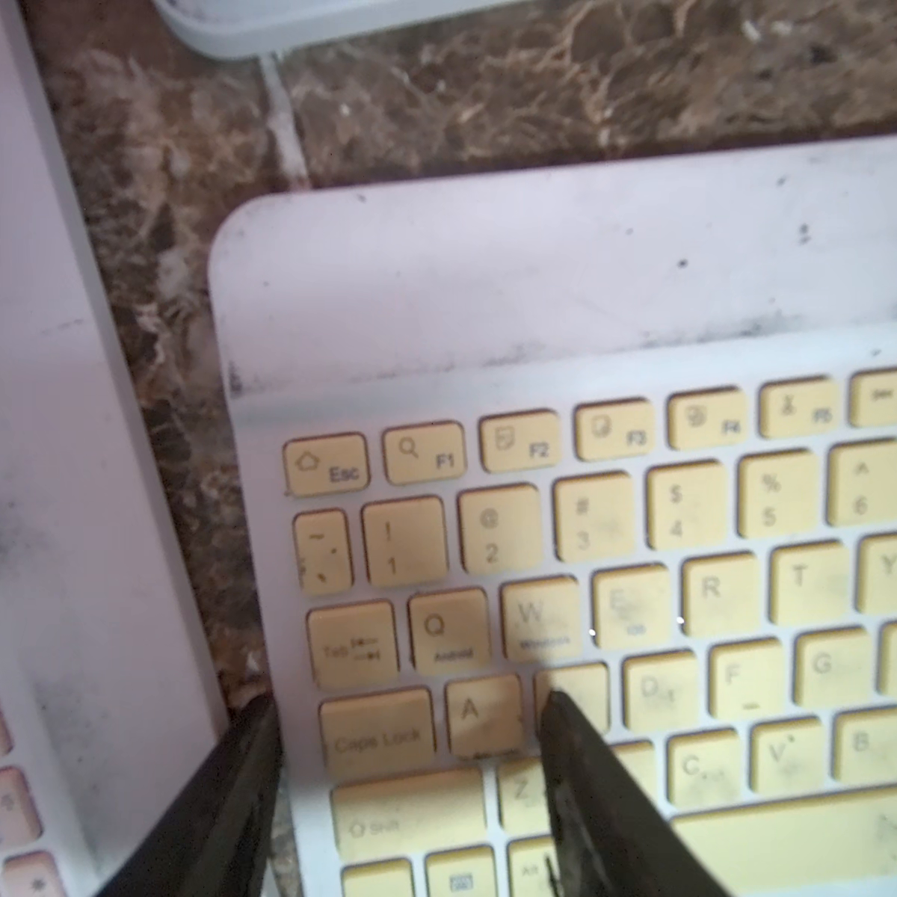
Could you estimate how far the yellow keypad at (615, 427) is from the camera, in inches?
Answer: Around 3.3 in
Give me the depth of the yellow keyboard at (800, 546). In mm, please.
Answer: Around 88 mm
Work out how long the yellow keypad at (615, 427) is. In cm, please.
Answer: Around 1.4 cm
